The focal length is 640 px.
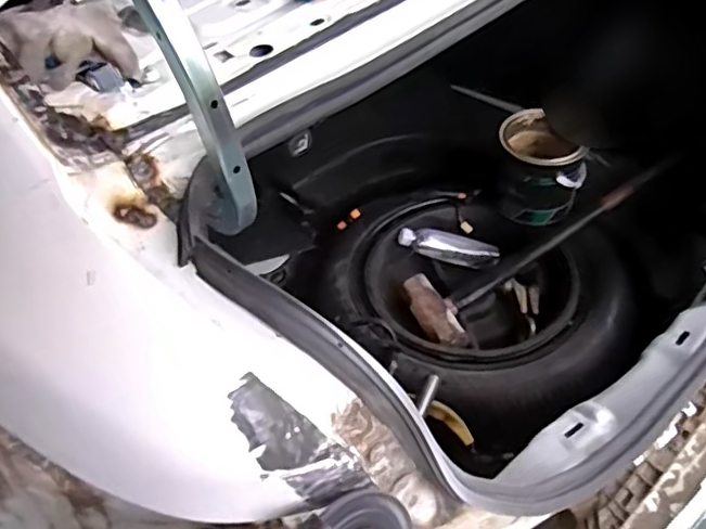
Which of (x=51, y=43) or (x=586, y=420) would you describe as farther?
(x=586, y=420)

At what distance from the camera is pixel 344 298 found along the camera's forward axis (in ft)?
3.831

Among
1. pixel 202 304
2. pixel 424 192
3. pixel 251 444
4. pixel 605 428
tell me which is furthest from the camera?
pixel 424 192

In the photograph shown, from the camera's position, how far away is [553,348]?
3.431ft

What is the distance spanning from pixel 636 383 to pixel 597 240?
0.607 metres

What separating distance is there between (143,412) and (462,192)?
963mm

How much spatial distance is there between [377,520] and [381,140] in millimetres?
1098

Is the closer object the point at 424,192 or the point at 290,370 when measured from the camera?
the point at 290,370

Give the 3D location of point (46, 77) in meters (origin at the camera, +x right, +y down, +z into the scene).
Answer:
(-0.284, -0.173, 0.592)

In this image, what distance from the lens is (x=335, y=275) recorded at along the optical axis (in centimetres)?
118.4

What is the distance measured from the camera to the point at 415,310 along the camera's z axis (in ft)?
3.788

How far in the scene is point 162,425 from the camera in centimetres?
43.0

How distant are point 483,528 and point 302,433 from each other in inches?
12.85

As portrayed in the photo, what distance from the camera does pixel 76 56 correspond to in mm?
576

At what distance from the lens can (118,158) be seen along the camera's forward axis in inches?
20.83

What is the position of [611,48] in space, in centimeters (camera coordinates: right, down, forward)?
(51.0, -42.7, 126.4)

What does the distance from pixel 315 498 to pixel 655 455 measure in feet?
2.900

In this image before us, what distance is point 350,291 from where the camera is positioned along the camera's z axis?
1185mm

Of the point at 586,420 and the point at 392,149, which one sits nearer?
the point at 586,420

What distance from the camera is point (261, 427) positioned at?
398 mm

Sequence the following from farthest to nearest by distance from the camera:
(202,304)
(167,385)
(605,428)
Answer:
(605,428)
(202,304)
(167,385)

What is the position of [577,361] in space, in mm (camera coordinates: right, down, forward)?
(358, 155, 1020)

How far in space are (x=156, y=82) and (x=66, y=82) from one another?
7.8 centimetres
